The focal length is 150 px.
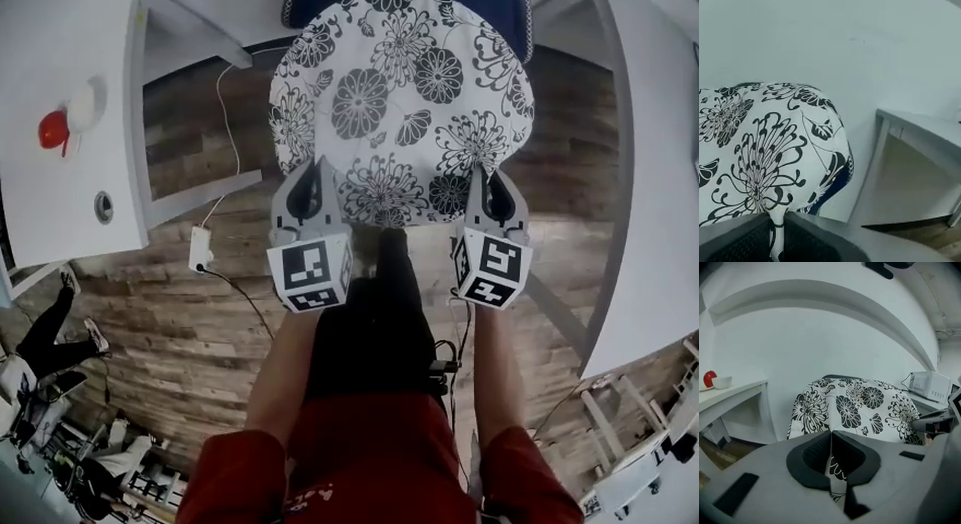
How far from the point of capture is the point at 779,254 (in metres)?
0.081

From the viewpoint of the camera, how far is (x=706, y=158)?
11.7cm

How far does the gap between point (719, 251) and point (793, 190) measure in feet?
0.188

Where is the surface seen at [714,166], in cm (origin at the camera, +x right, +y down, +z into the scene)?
(-10.7, 3.4, 11.5)

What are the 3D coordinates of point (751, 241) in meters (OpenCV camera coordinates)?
(-0.037, 0.058, 0.061)

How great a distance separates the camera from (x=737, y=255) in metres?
0.050

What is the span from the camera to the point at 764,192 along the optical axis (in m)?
0.090

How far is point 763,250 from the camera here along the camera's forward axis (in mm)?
73

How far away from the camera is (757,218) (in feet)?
0.251

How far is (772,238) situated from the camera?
0.082 meters

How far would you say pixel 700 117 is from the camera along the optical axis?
13.5 cm

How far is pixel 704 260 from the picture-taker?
1.24 inches

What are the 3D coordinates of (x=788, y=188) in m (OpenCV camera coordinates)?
(-0.025, 0.038, 0.092)
